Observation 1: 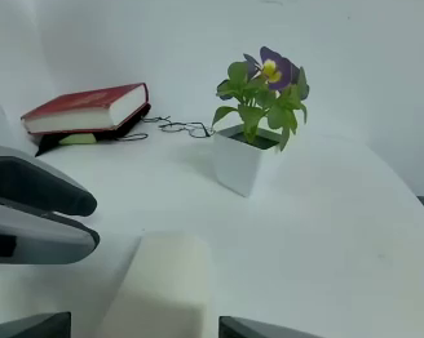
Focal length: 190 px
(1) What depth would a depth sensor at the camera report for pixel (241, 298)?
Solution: About 0.132 m
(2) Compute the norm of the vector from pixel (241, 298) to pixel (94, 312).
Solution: About 0.114 m
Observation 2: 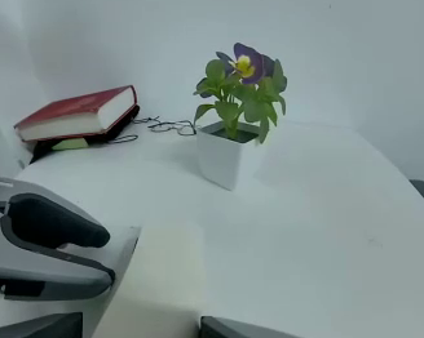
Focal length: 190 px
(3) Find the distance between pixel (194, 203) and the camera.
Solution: About 0.228 m
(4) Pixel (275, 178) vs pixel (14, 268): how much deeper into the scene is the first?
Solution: About 0.226 m
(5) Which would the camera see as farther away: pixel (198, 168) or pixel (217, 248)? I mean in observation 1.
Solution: Pixel (198, 168)
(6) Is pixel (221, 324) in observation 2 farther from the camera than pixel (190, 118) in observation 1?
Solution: Nope
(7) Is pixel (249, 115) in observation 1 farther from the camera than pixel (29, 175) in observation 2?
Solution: Nope
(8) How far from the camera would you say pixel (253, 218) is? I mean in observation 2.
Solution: About 0.210 m
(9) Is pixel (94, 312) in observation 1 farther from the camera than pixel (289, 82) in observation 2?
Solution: Nope
